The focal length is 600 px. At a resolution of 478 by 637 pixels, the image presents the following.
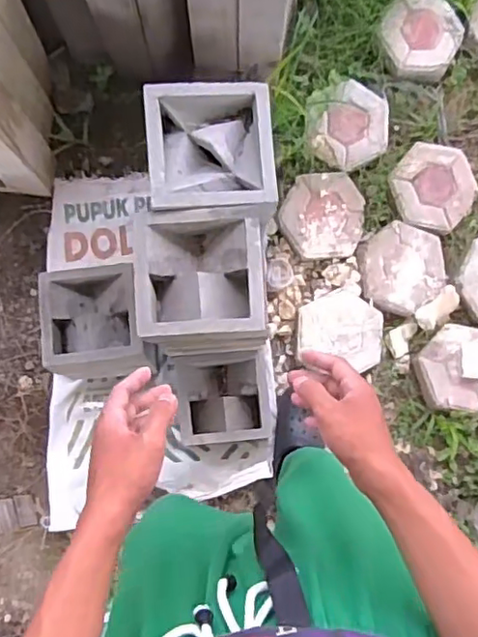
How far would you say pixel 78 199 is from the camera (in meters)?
1.45

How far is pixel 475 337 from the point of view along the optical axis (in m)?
1.36

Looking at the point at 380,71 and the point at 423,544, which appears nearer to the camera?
the point at 423,544

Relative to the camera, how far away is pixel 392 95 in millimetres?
1444

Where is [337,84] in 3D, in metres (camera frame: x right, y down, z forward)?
(0.226, -0.527, 1.394)

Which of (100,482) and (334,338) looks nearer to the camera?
(100,482)

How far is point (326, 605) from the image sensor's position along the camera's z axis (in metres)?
0.46

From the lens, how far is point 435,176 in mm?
1411

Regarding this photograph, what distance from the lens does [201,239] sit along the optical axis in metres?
1.02

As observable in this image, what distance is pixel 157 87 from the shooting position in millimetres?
980

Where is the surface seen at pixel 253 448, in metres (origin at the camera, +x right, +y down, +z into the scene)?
(0.036, 0.304, 1.390)

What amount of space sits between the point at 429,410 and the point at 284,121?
0.74 m

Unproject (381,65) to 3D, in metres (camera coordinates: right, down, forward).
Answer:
(0.336, -0.588, 1.433)

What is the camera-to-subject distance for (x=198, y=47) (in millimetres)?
1336

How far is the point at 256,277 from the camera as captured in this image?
95.5 cm

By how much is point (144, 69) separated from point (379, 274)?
694mm

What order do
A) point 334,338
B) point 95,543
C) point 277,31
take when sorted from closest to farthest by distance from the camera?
point 95,543
point 277,31
point 334,338

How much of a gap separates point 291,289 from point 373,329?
21.3 cm

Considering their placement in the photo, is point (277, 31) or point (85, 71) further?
point (85, 71)

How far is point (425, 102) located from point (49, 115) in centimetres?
87.2

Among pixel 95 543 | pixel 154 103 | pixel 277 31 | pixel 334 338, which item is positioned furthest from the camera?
pixel 334 338

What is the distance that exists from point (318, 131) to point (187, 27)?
0.35 m

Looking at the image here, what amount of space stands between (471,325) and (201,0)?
90.6 cm
